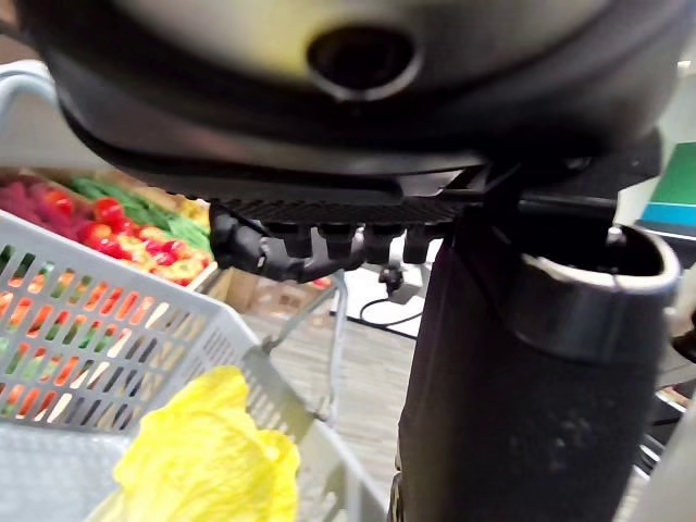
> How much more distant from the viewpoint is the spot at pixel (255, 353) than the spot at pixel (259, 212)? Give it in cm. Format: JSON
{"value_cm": 21.8}
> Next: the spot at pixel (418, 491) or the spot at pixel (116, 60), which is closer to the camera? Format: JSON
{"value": "spot at pixel (116, 60)"}
